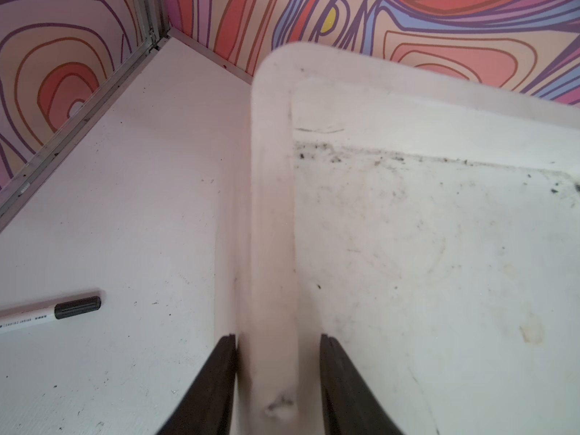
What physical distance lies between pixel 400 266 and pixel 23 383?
1.198 ft

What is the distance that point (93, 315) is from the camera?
26.4cm

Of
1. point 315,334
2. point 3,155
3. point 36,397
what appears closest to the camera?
point 315,334

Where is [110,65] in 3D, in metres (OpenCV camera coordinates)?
(-0.295, -0.233, 0.378)

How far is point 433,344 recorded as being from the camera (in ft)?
0.391

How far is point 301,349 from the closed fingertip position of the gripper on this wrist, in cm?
1.0

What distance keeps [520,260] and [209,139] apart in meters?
0.364

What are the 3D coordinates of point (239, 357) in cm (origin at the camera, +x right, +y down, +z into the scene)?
(-1.8, 4.5, 8.3)

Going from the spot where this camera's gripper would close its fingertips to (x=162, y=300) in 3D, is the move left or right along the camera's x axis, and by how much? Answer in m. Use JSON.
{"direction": "left", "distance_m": 0.151}

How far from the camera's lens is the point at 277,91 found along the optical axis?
86 millimetres

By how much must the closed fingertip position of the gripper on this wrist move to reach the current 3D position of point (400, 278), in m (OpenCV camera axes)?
(0.058, -0.022, 0.026)

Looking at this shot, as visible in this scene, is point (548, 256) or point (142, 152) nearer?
point (548, 256)

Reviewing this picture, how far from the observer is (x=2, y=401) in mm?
224

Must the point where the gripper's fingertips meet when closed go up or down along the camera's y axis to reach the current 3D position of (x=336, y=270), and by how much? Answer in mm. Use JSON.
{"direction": "up", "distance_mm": 27}

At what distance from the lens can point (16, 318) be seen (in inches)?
9.24

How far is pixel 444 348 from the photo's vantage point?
0.121 m

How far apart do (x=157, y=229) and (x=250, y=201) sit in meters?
0.283

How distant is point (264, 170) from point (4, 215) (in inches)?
16.33

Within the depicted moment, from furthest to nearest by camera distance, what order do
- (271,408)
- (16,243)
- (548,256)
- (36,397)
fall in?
(16,243), (36,397), (548,256), (271,408)

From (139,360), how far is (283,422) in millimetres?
276

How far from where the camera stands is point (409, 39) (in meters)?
0.324

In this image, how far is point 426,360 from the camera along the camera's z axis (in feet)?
0.381

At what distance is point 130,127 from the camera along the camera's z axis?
332 mm

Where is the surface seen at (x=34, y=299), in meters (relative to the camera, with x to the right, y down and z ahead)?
(-0.278, 0.083, 0.251)

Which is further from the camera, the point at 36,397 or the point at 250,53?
the point at 250,53

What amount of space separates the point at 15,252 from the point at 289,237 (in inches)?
13.95

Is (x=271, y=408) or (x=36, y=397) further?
(x=36, y=397)
